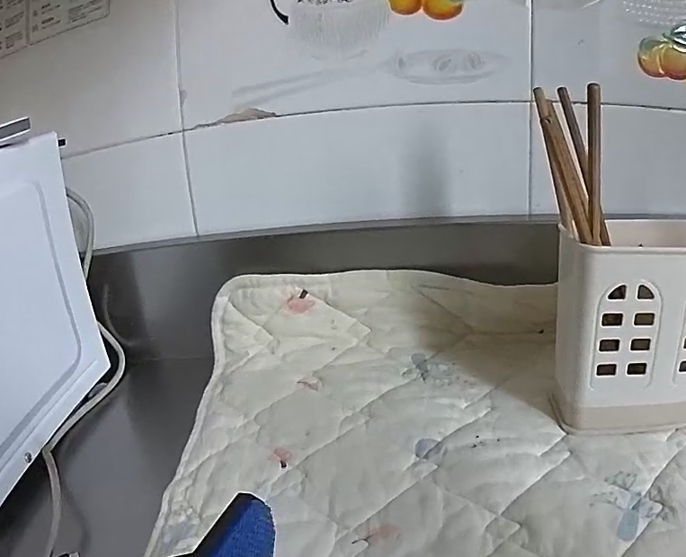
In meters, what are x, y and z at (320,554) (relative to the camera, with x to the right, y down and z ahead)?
(-0.020, 0.158, 0.295)

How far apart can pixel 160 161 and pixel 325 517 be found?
38.6 centimetres

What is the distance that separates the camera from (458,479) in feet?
1.106

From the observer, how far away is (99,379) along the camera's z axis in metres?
0.545

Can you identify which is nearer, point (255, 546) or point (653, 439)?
point (255, 546)

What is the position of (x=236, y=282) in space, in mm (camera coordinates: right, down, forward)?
(-103, 2, 531)

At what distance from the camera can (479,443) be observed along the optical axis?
14.46 inches

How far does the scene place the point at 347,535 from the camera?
0.306m

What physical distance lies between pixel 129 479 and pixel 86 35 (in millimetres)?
431

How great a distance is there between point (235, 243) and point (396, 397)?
22.3cm

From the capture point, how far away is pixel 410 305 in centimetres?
50.9

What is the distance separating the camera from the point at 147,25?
492 mm

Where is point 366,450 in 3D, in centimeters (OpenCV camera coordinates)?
(1.4, 12.1, 38.1)

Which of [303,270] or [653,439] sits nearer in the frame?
[653,439]

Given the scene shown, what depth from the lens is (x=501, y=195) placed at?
0.501 meters

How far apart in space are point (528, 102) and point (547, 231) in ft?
0.399

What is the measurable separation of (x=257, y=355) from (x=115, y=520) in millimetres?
217

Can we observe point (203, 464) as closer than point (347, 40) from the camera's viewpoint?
Yes

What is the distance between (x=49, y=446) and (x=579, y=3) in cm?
60.9

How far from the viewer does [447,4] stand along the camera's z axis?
1.465 feet

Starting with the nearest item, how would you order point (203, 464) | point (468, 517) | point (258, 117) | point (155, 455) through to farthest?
point (468, 517) → point (203, 464) → point (155, 455) → point (258, 117)

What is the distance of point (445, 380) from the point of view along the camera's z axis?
452 millimetres

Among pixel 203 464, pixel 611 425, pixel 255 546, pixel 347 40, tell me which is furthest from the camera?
pixel 347 40
